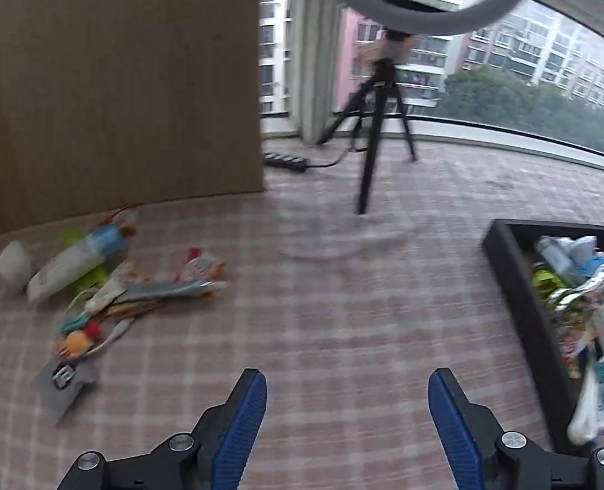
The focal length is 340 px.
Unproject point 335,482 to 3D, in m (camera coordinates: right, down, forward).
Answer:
(0.021, 0.185, 0.217)

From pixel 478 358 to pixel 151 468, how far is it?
1.016 ft

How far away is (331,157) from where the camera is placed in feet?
1.610

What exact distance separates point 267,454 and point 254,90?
0.365 meters

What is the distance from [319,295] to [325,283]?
17 millimetres

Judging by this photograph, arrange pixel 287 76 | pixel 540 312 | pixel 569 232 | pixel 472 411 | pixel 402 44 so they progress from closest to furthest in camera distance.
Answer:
pixel 472 411 → pixel 540 312 → pixel 402 44 → pixel 569 232 → pixel 287 76

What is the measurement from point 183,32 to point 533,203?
543 millimetres

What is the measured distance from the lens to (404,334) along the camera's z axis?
0.997 ft

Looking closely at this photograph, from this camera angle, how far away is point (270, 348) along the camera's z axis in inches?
11.68

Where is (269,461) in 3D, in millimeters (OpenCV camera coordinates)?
(-32, 171, 230)

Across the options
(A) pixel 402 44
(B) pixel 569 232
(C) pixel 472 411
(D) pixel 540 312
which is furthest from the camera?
(B) pixel 569 232

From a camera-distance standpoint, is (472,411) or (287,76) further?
(287,76)

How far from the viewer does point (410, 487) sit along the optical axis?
0.210 m

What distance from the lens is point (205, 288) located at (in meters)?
0.316

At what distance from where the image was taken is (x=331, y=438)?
24.2cm

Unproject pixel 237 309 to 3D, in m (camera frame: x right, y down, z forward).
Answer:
(-0.064, 0.062, 0.324)

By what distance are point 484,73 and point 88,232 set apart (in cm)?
79.7

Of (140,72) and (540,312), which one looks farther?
(140,72)

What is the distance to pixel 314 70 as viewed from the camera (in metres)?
0.425

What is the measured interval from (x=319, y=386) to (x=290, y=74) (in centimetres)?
41.4

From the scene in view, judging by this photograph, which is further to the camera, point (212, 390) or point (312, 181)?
point (312, 181)

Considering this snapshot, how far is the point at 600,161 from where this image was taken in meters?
0.558

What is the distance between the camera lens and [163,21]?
0.956 feet
